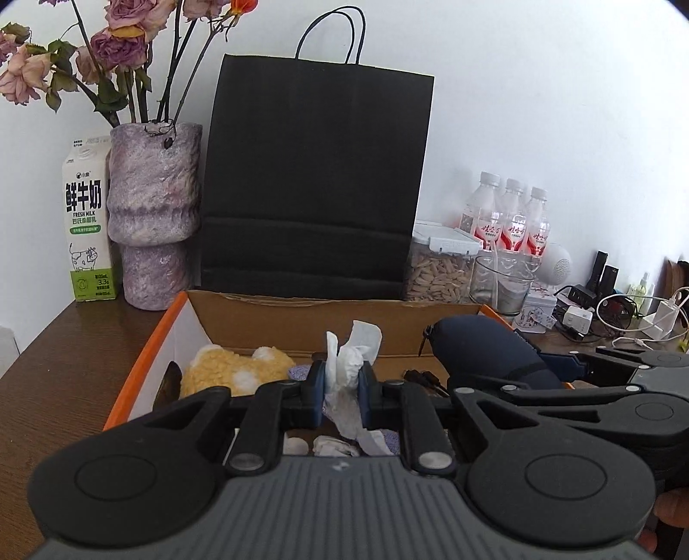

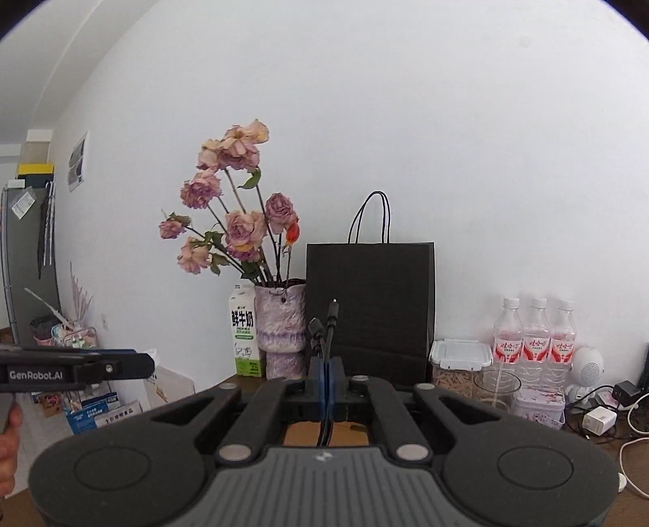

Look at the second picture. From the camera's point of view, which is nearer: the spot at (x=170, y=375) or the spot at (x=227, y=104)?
the spot at (x=227, y=104)
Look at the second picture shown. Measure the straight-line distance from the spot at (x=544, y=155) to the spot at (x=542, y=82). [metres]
approximately 0.185 meters
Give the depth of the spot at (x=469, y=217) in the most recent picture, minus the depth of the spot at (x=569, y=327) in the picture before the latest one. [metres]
0.073 meters
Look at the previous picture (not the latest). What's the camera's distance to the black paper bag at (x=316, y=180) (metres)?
approximately 0.351 meters
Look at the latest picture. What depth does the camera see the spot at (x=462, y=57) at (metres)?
approximately 0.467 meters
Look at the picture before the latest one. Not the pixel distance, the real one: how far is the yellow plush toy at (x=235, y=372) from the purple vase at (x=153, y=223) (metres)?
approximately 0.232 meters
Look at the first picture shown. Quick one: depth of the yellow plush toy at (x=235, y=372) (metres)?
approximately 0.202 meters
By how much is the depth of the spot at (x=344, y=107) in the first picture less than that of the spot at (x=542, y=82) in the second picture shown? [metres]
0.076 meters
